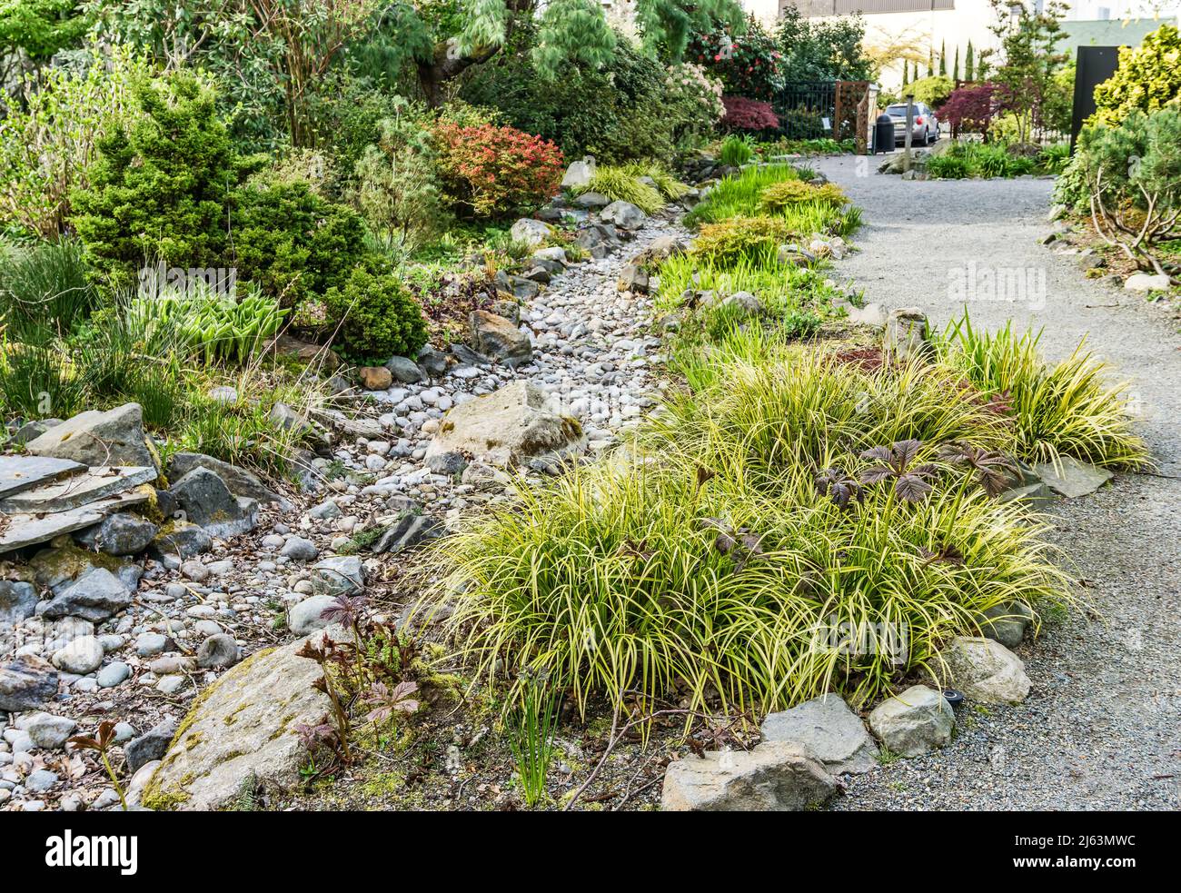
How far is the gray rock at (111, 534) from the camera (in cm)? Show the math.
Edge pixels: (76, 533), (143, 551)
Physical size: about 27.7 cm
Apparent size = sqrt((143 - 76)^2 + (551 - 533)^2) = 69 px
Focal length: about 960 px
Depth = focal length * physical size / apparent size = 960 * 27.7 / 69 = 385.4 cm
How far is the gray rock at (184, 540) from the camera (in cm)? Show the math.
Edge pixels: (154, 538), (211, 543)
Physical size: about 24.2 cm
Apparent size = sqrt((211 - 154)^2 + (543 - 538)^2) = 57 px
Depth = focal length * physical size / apparent size = 960 * 24.2 / 57 = 407.6 cm
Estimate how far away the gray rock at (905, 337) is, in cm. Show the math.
Edge pixels: (902, 308), (902, 360)
Physical size: about 30.6 cm
Apparent size = 360 - 308 = 52 px
Depth = focal length * physical size / apparent size = 960 * 30.6 / 52 = 564.9 cm
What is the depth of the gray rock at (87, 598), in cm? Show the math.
Edge pixels: (44, 616), (107, 569)
Physical size: about 29.2 cm
Apparent size = sqrt((107 - 44)^2 + (616 - 569)^2) = 79 px
Depth = focal length * physical size / apparent size = 960 * 29.2 / 79 = 354.8 cm
